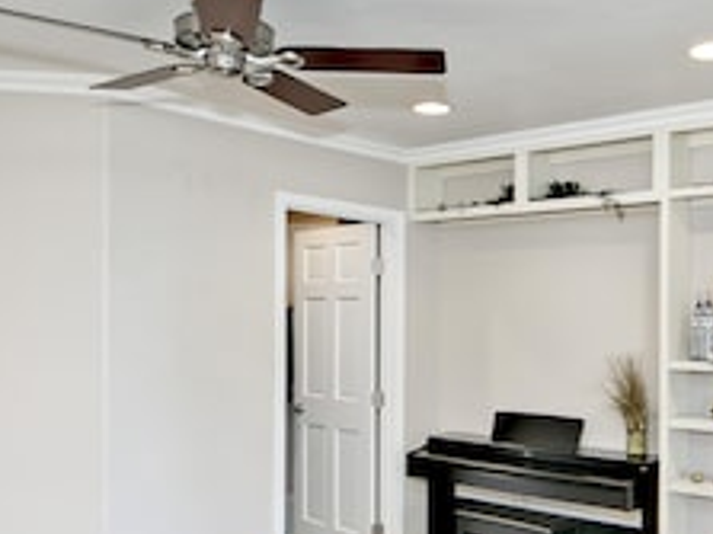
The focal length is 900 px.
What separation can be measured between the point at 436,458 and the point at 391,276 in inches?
42.8

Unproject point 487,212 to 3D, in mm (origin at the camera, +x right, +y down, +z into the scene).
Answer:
(720, -277, 4883)

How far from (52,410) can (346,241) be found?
2.09 metres

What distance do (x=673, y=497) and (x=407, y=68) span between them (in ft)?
8.27

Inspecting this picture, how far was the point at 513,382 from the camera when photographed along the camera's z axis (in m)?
5.01

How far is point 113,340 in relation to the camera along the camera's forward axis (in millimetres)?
4125

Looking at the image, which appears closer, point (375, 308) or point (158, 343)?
point (158, 343)

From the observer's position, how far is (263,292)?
4.66 meters

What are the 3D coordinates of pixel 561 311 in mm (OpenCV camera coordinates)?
(1120, 246, 4817)

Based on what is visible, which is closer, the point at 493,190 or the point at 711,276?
the point at 711,276

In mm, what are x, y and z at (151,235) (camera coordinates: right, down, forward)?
(-877, -114, 4289)

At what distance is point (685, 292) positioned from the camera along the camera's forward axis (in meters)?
4.18

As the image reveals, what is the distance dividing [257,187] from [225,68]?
202 cm

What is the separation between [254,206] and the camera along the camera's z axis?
465 centimetres

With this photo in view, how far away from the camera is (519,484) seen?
4792 mm

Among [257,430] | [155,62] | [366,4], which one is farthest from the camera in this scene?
[257,430]

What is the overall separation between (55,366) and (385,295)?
1.92 m

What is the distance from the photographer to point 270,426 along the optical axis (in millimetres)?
4640

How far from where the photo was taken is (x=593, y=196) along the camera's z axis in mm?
4415

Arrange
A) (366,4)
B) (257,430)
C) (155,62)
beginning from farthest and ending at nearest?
1. (257,430)
2. (155,62)
3. (366,4)

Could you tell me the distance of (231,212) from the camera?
15.0 feet

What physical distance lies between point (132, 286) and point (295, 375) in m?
1.91
